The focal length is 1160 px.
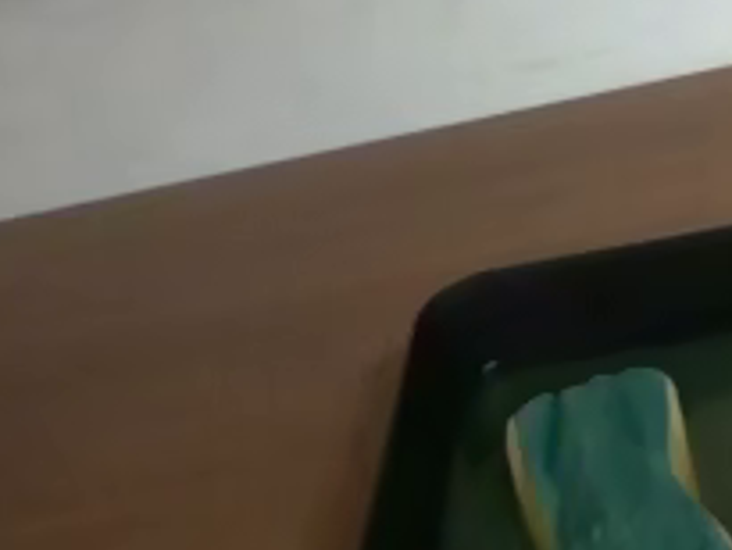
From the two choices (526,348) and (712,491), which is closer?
(712,491)

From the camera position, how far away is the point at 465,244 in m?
0.514

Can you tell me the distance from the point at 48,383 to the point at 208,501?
0.448ft

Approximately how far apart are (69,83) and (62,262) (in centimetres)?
9.9

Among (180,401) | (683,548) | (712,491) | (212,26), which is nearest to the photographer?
(683,548)

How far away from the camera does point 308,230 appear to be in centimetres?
57.9

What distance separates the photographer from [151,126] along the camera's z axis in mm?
670

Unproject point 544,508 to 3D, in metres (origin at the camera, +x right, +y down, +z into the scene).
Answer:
(0.050, 0.065, 0.321)

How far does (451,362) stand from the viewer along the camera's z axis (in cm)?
40.1

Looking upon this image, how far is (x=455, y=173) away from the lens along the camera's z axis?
1.902 feet

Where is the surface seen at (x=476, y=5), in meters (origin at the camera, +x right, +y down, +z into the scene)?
(0.058, -0.139, 0.601)

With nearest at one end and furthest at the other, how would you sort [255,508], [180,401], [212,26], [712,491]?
[712,491] < [255,508] < [180,401] < [212,26]

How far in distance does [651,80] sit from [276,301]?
9.21 inches

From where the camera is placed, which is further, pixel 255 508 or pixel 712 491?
pixel 255 508

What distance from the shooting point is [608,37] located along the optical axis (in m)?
0.597

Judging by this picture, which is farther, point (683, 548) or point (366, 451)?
point (366, 451)

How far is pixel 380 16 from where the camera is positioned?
614 millimetres

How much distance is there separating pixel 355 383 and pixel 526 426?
11.4 centimetres

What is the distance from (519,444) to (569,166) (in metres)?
0.231

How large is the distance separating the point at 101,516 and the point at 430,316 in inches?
5.31

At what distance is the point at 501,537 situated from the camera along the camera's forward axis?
0.348 metres

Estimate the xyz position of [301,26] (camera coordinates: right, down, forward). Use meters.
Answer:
(-0.030, -0.129, 0.624)

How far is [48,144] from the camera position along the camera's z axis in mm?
688
